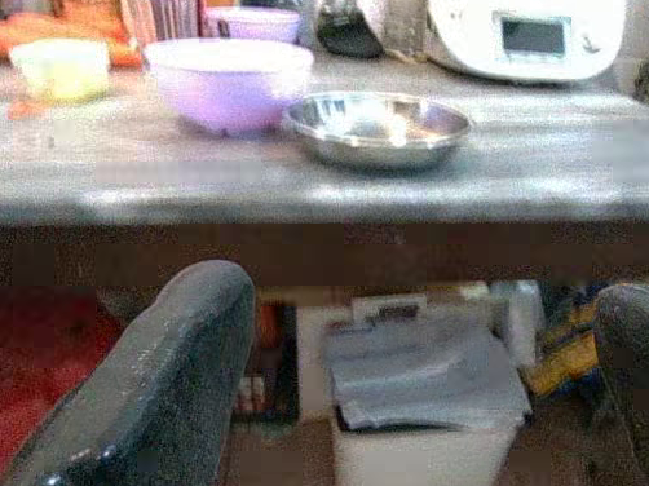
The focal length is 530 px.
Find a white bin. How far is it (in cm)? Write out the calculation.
Pixel: (392, 468)
Edge pixels: (335, 462), (499, 470)
Apparent size = √((499 − 335)² + (470 − 462)²) = 164 px
Real size ≈ 29.7 cm
Depth = focal length × real size ÷ apparent size = 530 × 29.7 ÷ 164 = 96.0 cm
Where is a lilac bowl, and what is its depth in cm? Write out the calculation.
Pixel: (237, 22)
Edge pixels: (206, 19), (298, 26)
Apparent size = √((298 − 206)² + (26 − 19)²) = 92 px
Real size ≈ 12.7 cm
Depth = focal length × real size ÷ apparent size = 530 × 12.7 ÷ 92 = 73.2 cm
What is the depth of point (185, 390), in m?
0.069
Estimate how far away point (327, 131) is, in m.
0.457
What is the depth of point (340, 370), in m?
0.860
